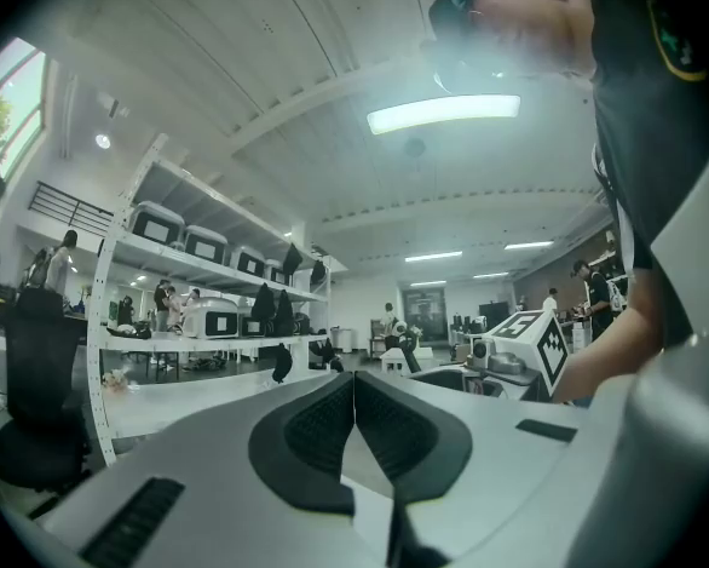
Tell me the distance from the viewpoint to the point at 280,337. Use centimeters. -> Roughly 138.5 centimeters
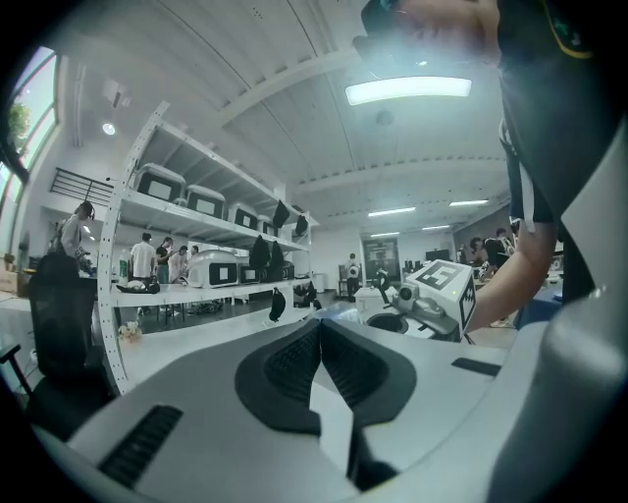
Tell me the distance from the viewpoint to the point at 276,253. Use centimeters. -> Roughly 125.0 centimeters
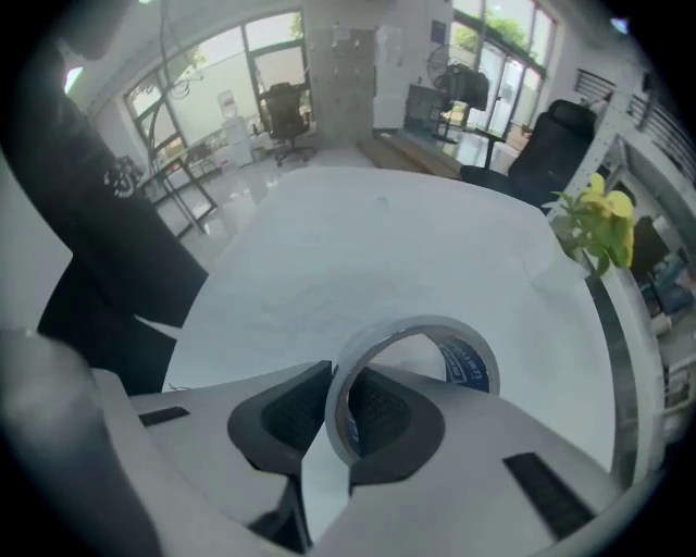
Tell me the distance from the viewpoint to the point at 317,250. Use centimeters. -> Roughly 19.8 centimeters
